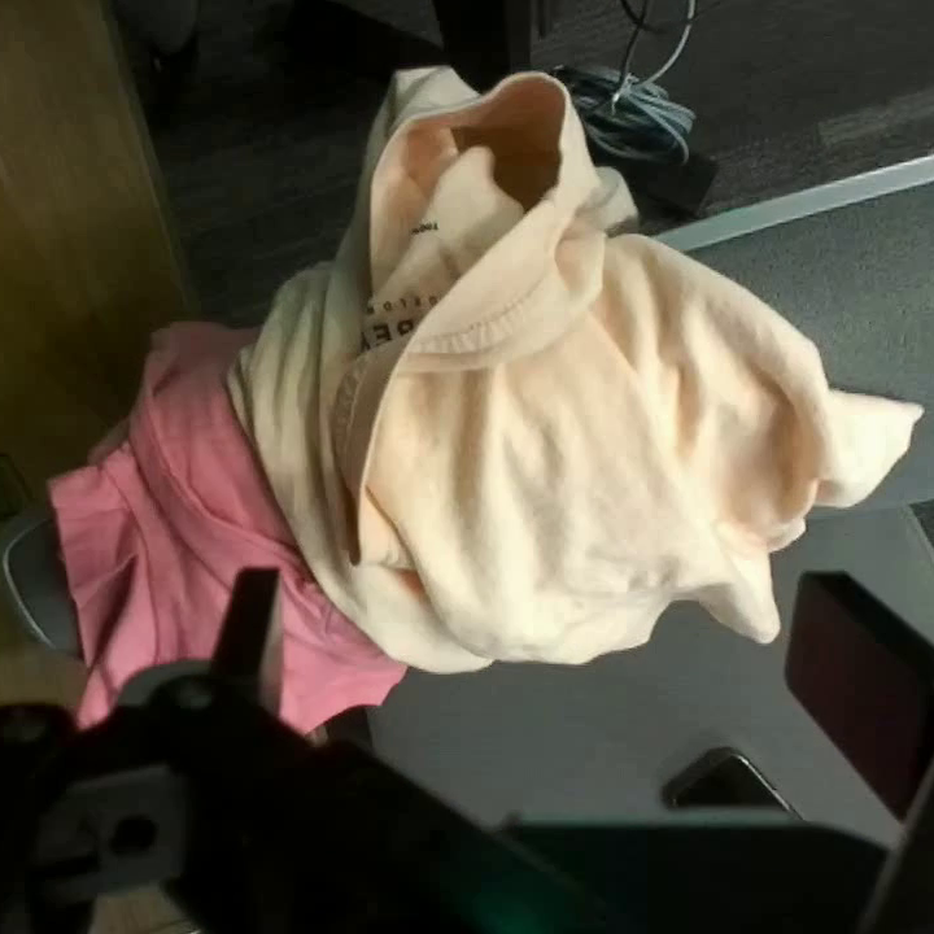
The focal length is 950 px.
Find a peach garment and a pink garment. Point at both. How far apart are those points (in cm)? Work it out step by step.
Peach garment: at (555, 430), depth ≈ 29.4 cm
Pink garment: at (169, 516), depth ≈ 32.6 cm
Difference in the image plane ≈ 12.9 cm
Depth difference = 32.6 − 29.4 = 3.2 cm
Distance = √(difference in the image plane² + depth difference²) = √(12.9² + 3.2²) = 13.3 cm
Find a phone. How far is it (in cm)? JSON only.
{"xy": [723, 782], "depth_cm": 81.3}
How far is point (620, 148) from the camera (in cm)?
87.9
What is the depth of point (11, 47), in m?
0.697
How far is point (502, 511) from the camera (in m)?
0.303
